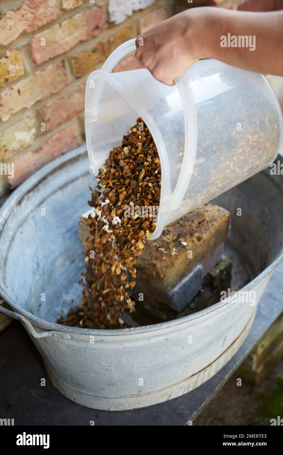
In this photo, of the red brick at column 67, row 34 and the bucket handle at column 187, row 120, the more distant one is the red brick.
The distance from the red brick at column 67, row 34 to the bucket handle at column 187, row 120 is 49.4 centimetres.
